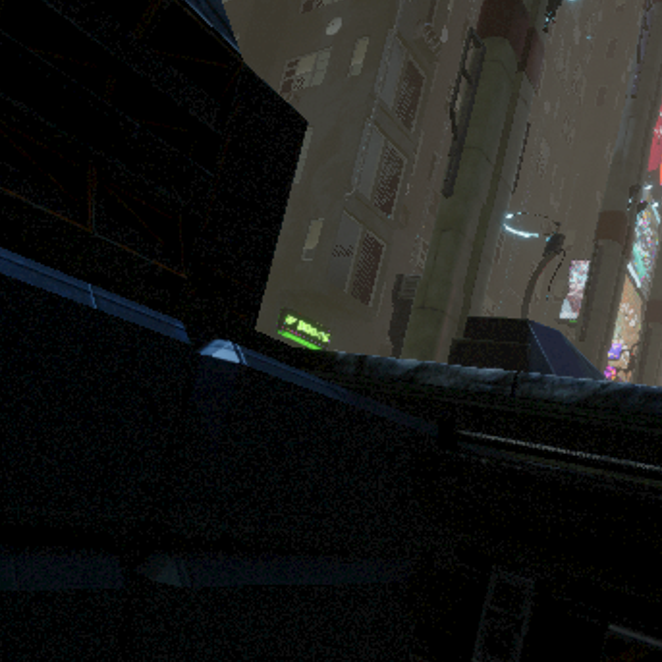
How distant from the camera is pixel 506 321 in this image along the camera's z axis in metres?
9.09

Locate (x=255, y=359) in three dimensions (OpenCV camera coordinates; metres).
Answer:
(-0.34, 0.14, 2.70)

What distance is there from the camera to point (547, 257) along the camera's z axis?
17.0 meters

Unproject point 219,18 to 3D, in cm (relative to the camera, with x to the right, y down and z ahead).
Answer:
(-56, -152, 320)

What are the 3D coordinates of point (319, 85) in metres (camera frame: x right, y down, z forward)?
(-0.44, -7.74, 20.88)

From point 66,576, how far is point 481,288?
13249 millimetres

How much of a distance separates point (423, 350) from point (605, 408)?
10347 mm

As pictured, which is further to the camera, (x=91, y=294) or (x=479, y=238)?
(x=479, y=238)

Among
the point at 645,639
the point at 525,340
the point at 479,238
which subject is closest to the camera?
the point at 645,639

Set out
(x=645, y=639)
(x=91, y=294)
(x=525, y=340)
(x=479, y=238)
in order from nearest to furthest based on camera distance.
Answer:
1. (x=91, y=294)
2. (x=645, y=639)
3. (x=525, y=340)
4. (x=479, y=238)

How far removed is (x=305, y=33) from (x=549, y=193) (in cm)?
1898

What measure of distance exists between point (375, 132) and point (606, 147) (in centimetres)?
2356

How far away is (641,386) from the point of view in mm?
2463

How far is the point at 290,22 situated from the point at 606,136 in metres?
22.9

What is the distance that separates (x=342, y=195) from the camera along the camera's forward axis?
1885cm

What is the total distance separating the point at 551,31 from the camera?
34326mm

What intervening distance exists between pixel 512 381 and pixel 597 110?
133 ft

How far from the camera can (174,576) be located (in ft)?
7.88

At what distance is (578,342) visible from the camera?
21843 mm

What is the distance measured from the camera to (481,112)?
1389cm

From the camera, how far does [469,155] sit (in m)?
13.7

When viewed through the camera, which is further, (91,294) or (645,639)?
(645,639)

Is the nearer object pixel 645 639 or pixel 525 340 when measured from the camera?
pixel 645 639
